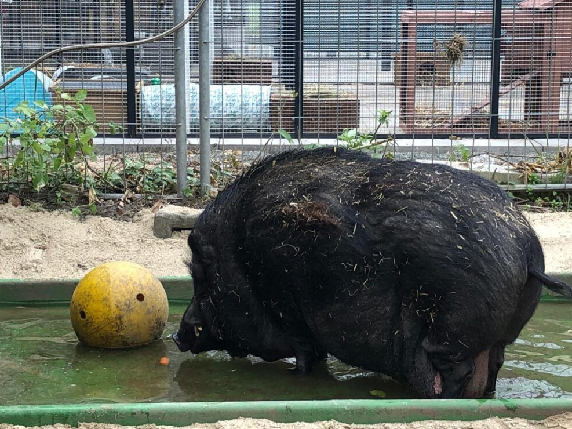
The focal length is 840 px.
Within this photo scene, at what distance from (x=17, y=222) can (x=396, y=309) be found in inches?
175

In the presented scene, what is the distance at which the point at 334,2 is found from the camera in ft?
28.8

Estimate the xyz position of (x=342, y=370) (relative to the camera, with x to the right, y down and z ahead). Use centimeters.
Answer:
(32, 88, 472)

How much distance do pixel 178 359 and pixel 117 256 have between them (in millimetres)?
2188

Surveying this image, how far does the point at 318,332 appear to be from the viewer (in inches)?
165

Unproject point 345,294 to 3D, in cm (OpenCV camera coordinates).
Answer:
(29, 38, 400)

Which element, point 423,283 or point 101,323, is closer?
point 423,283

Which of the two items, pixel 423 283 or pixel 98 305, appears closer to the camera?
pixel 423 283

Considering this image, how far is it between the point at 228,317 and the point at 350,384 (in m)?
0.75

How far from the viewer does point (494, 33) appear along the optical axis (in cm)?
846

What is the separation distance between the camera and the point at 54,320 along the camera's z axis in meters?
5.43

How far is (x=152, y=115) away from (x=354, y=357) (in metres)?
5.24

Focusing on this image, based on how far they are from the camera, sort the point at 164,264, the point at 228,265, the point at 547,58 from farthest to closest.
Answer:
the point at 547,58 > the point at 164,264 > the point at 228,265

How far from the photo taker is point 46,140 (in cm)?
735

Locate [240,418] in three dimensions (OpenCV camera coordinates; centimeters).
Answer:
(-18, 82, 333)

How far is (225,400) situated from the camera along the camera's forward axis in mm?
4128

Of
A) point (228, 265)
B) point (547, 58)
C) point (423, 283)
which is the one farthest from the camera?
point (547, 58)

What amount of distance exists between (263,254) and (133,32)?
17.5 feet

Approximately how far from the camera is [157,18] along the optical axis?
8.38 meters

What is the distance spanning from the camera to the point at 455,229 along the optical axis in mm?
3806

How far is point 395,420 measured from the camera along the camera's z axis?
133 inches

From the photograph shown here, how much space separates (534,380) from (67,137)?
4709mm

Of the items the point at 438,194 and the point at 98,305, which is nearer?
the point at 438,194
